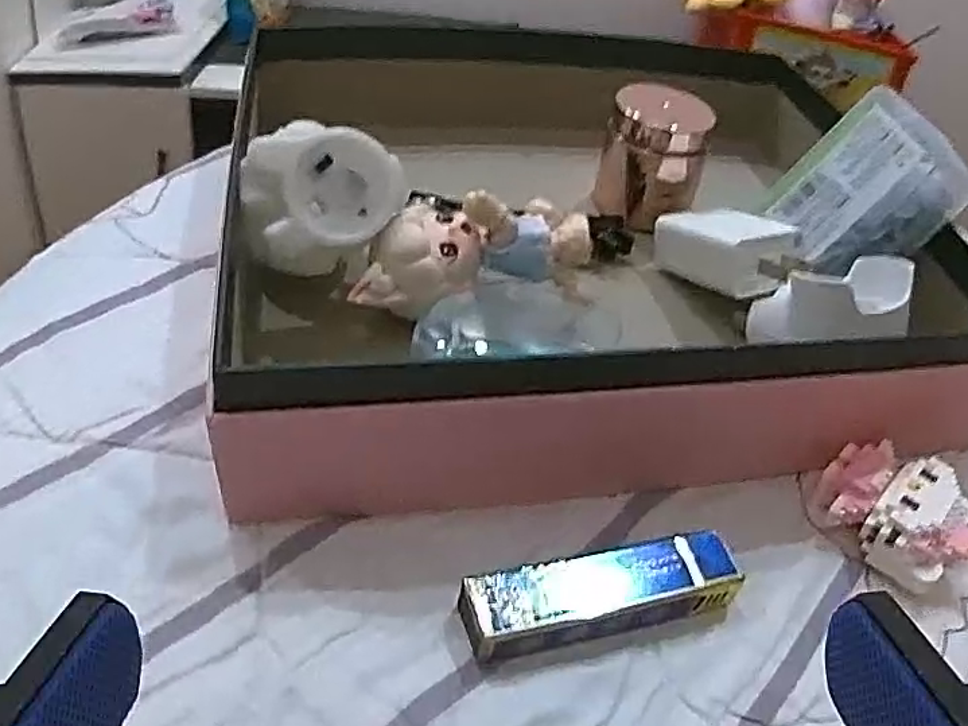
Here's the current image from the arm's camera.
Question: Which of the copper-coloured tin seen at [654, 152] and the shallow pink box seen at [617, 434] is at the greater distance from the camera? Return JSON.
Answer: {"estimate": "copper-coloured tin"}

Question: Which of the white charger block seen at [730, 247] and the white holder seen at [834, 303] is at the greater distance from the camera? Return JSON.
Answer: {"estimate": "white charger block"}

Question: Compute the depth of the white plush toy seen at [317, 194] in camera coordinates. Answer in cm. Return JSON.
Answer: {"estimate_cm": 26.5}

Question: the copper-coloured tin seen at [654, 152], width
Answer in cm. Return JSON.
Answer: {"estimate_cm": 4.4}

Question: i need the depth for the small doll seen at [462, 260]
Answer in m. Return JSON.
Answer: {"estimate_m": 0.280}

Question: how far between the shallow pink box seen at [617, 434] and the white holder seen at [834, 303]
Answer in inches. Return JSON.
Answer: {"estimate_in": 3.4}

